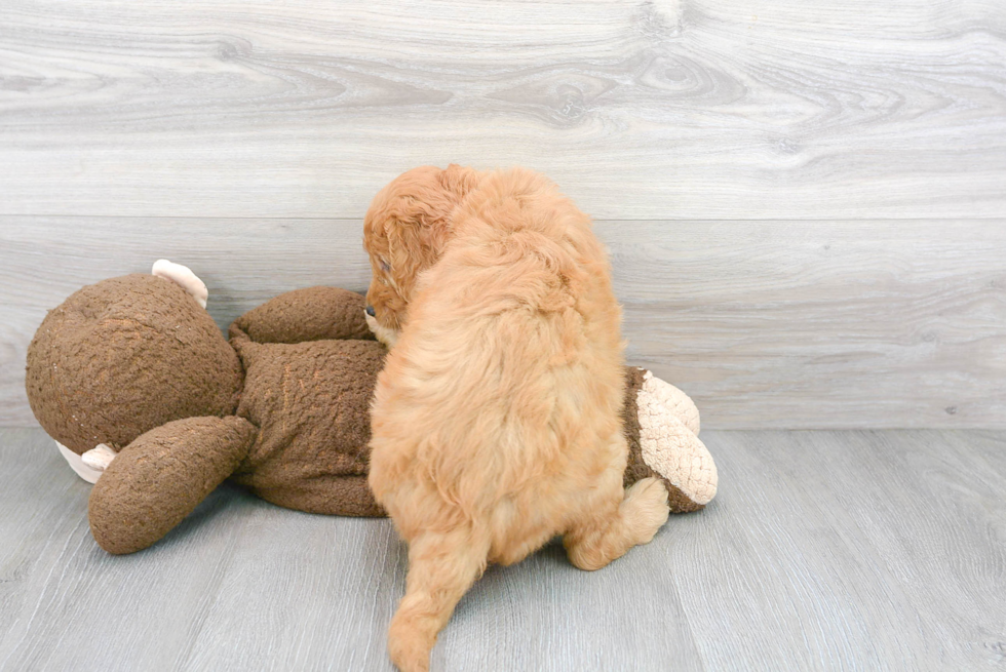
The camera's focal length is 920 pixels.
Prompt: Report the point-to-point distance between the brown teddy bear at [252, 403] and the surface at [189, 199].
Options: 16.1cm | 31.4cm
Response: 16.1cm

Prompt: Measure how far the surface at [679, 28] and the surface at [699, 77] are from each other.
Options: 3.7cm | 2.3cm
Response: 3.7cm

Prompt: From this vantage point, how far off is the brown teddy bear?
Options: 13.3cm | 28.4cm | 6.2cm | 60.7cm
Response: 60.7cm

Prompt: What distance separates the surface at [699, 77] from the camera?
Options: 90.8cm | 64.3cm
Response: 64.3cm

